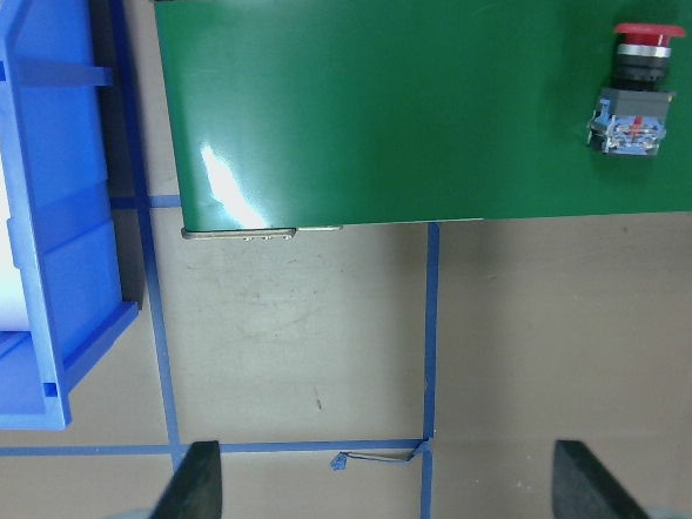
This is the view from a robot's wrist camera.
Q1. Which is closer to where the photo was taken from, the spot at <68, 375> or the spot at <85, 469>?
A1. spot at <68, 375>

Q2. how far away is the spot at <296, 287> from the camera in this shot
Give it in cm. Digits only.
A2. 47.3

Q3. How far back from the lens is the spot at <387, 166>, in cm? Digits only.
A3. 37.1

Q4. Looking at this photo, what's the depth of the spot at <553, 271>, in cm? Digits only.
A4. 46.8

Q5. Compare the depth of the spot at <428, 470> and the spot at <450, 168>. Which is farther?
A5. spot at <428, 470>

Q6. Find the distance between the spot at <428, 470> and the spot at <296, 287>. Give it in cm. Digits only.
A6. 22.6

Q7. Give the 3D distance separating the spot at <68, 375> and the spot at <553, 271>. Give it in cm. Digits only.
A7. 38.3

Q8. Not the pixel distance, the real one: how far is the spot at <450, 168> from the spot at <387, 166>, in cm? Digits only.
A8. 4.4

